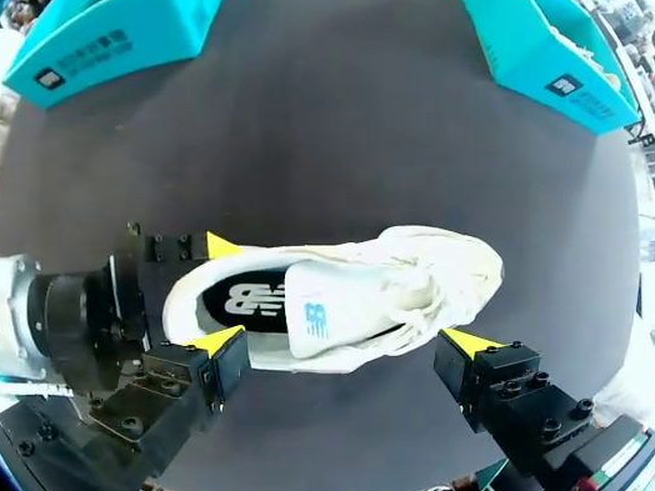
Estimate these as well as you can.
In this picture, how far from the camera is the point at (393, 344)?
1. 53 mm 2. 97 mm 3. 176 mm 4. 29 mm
3. 176 mm
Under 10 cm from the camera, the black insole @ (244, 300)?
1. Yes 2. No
2. No
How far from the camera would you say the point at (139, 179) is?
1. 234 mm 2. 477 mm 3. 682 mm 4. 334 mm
1. 234 mm
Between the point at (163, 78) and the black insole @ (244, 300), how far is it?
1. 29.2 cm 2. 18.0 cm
1. 29.2 cm
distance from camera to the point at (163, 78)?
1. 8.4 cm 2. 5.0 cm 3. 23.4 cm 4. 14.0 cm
3. 23.4 cm
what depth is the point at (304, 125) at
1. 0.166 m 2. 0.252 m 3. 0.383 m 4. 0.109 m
2. 0.252 m
